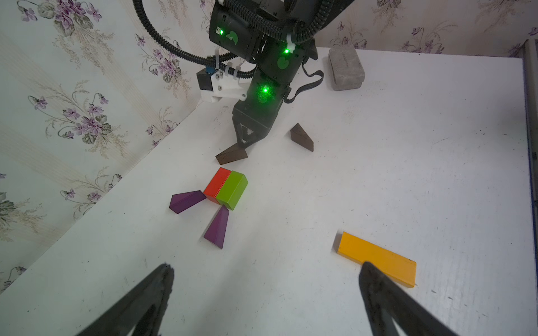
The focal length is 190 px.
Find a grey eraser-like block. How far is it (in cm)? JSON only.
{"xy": [348, 71], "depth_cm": 46.7}
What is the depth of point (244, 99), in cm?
31.1
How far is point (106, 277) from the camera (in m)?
0.328
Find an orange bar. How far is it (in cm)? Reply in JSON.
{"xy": [356, 249], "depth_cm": 26.3}
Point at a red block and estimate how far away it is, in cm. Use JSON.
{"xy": [215, 184], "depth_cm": 35.6}
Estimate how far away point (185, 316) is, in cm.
27.0
